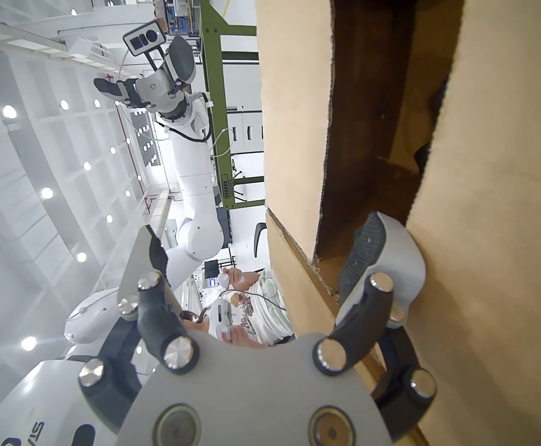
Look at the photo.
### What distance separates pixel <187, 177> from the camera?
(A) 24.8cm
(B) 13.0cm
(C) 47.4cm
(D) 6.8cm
C

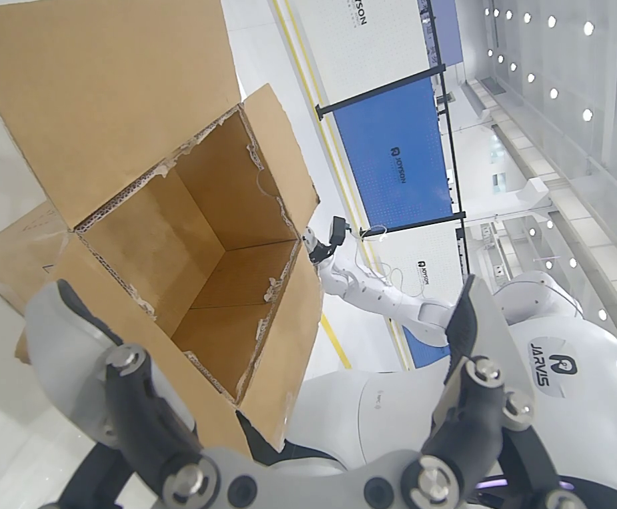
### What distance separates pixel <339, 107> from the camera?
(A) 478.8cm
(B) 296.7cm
B

